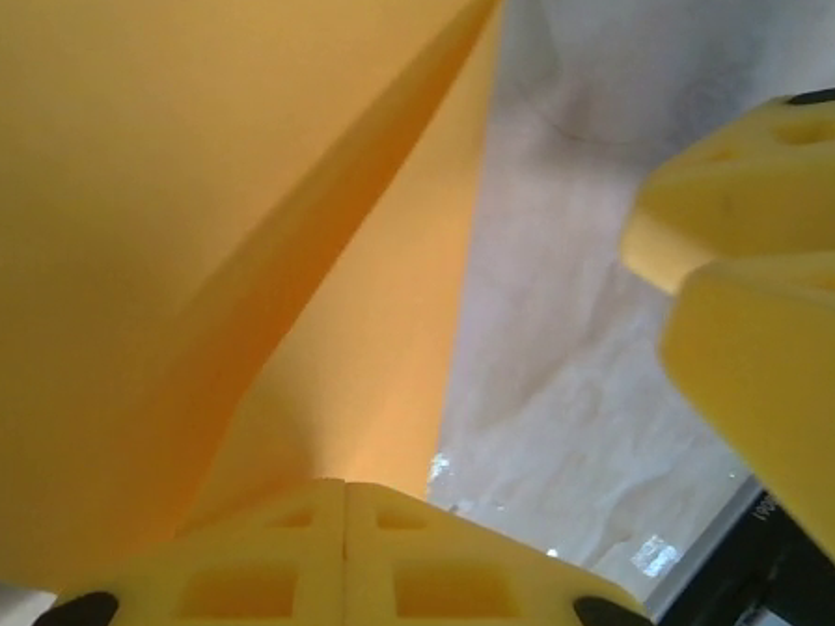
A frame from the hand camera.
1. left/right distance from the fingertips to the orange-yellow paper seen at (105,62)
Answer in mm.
23 millimetres left.
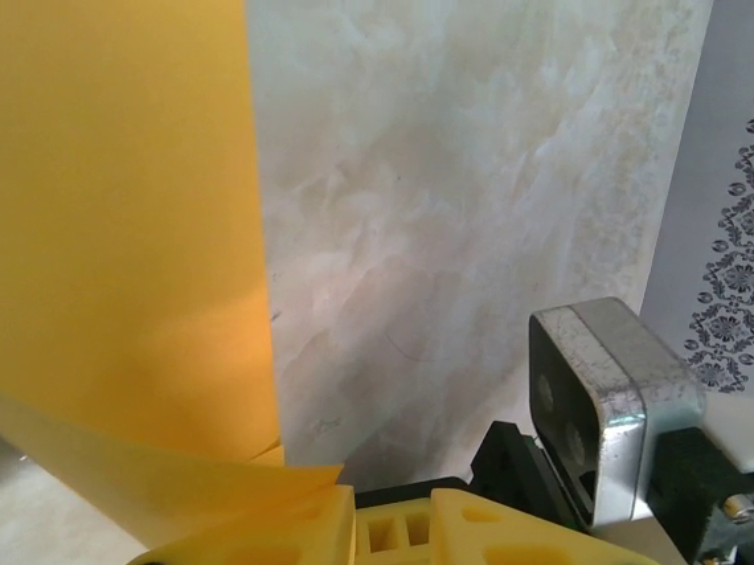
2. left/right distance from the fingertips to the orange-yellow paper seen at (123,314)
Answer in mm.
46 millimetres left.
